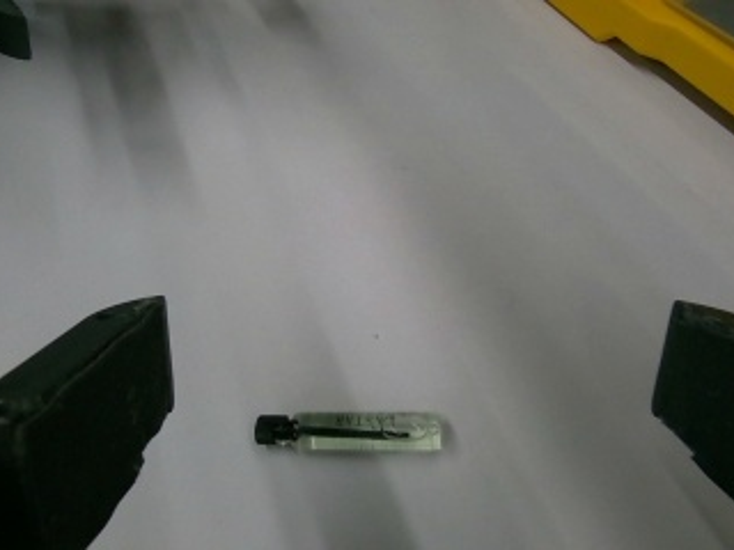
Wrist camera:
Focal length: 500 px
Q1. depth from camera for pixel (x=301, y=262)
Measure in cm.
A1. 18.0

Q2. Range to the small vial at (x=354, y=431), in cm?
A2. 14.0

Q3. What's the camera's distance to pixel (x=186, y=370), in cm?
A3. 16.0

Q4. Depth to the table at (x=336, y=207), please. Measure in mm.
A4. 192

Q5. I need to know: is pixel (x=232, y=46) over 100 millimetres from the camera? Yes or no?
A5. Yes

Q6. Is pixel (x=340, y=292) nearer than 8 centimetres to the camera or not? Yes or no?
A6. No

